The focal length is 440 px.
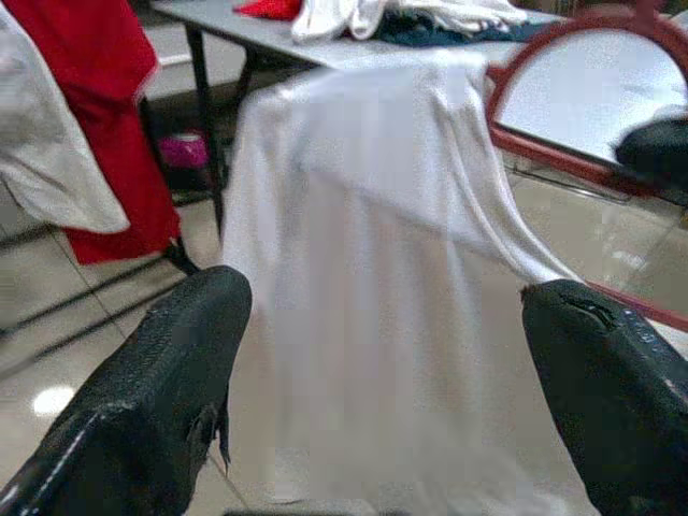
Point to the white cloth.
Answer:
[364,247]

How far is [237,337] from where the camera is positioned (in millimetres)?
92

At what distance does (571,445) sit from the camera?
0.083m

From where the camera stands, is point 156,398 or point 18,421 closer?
point 156,398

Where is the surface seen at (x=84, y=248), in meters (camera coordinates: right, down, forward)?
(-0.611, -0.020, 1.020)

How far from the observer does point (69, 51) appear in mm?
750

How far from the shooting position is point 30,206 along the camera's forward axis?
87.2 cm

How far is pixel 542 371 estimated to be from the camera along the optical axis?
9.3 centimetres

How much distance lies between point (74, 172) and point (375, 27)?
60.8 cm

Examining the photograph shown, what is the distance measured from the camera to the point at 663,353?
0.064 meters

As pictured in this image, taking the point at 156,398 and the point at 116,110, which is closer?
the point at 156,398

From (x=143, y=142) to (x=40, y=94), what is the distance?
0.662 ft

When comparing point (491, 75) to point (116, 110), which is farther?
point (116, 110)

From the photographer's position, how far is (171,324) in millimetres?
70

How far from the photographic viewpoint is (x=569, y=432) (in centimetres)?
8.5

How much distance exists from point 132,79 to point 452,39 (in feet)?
1.861

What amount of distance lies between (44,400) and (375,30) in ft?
3.260

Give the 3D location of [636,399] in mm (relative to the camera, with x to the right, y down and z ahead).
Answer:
(43, 21, 63)
